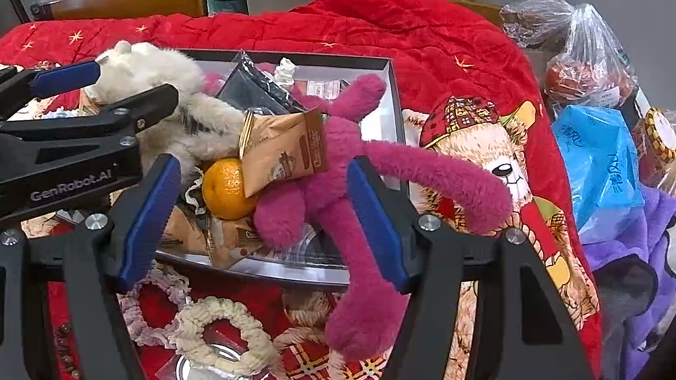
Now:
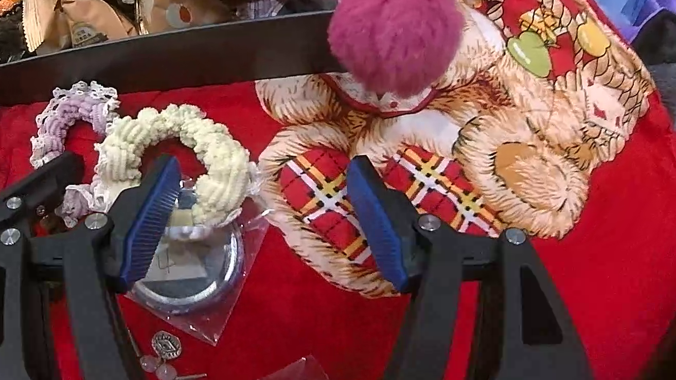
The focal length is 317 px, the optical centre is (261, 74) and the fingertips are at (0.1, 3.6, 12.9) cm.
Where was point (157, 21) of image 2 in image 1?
[223, 254]
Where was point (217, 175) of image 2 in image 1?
[256, 355]
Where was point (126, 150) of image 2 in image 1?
[196, 325]
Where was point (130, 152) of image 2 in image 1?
[199, 327]
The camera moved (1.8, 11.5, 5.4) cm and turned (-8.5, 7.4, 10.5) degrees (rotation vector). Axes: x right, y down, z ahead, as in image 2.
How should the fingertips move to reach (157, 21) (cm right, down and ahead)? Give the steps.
In image 1: (223, 254)
Lens distortion: too large to triangulate
Depth ≈ 13.6 cm
Right of the camera ≈ -4.7 cm
Down from the camera ≈ -2.4 cm
From the fingertips = (right, down, depth) − fingertips = (-4.7, -2.4, 13.6) − (0.1, 3.6, 12.9) = (-4.8, -6.0, 0.7) cm
Would the fingertips close on that exact spot? no
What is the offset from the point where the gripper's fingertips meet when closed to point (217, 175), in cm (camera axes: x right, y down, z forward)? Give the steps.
In image 1: (256, 355)
Lens distortion: too large to triangulate
Depth ≈ 10.8 cm
Right of the camera ≈ -1.6 cm
Down from the camera ≈ 3.6 cm
From the fingertips = (right, down, depth) − fingertips = (-1.6, 3.6, 10.8) − (0.1, 3.6, 12.9) = (-1.7, 0.0, -2.1) cm
Would the fingertips close on that exact spot? yes
